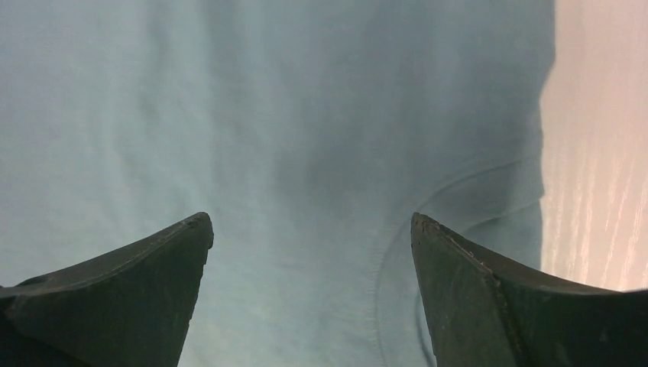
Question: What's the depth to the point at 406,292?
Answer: Roughly 17.9 cm.

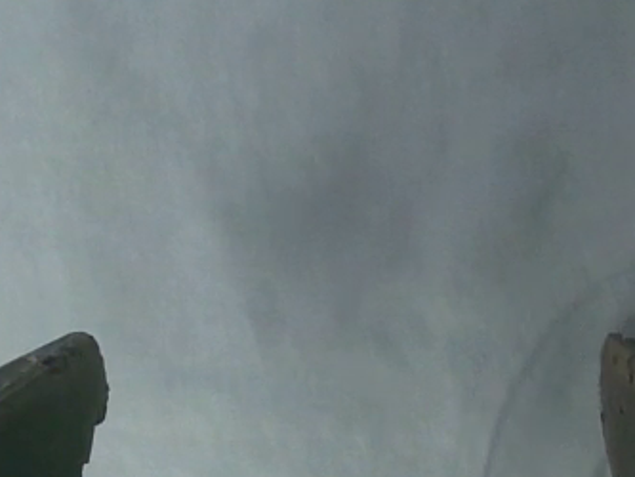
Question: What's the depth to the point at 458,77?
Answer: Roughly 15.9 cm.

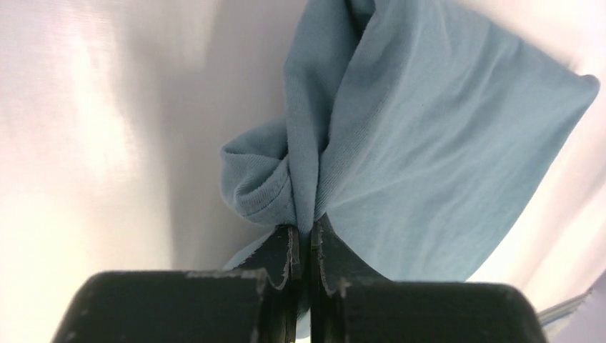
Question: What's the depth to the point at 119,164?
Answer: Roughly 14.9 cm.

